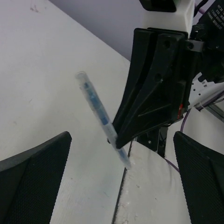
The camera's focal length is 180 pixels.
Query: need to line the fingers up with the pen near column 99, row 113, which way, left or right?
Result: left
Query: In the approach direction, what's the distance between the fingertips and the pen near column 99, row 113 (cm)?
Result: 1.4 cm
